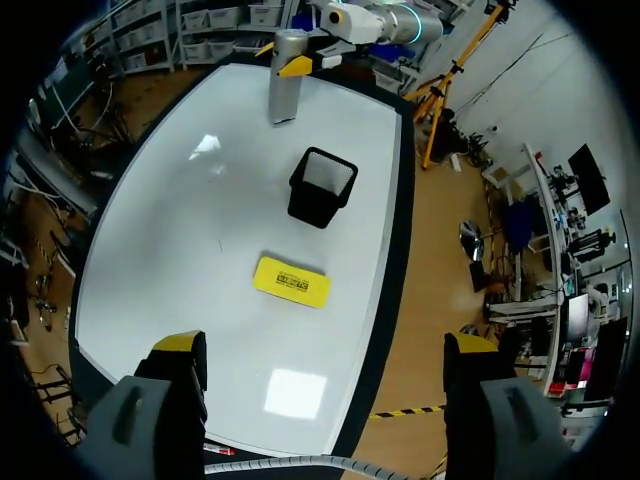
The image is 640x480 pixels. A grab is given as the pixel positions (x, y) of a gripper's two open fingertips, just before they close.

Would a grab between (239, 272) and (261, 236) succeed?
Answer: No

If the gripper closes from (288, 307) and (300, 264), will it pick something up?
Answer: Yes

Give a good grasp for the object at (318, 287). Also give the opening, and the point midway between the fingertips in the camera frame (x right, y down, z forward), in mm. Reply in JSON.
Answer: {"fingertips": [[284, 306], [297, 263]], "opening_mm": 69, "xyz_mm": [-52, 60, 314]}

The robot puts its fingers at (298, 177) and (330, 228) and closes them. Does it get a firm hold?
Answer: No

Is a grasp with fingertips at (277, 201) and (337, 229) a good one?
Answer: No

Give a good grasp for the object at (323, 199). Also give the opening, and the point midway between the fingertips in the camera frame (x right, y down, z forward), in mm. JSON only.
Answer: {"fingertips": [[284, 189], [343, 215]], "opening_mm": 90, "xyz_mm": [-16, -60, 289]}

